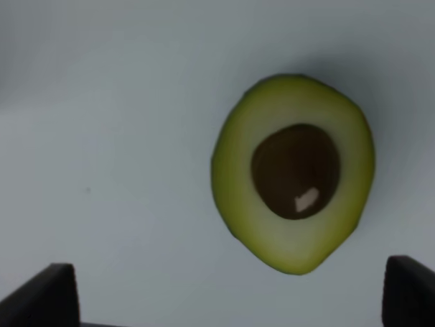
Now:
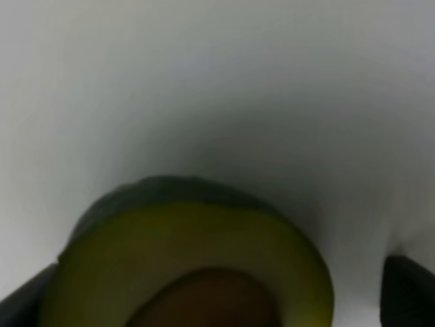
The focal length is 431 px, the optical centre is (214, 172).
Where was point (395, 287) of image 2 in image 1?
on the gripper
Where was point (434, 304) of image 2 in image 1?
on the gripper
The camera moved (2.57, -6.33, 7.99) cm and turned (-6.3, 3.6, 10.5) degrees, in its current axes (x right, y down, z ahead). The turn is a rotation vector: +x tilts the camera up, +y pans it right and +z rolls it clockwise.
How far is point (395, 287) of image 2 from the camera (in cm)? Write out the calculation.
In image 1: it moves with the camera, so can't triangulate
Depth ≈ 11.1 cm
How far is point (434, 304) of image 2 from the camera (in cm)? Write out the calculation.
In image 1: it moves with the camera, so can't triangulate
Depth ≈ 9.3 cm
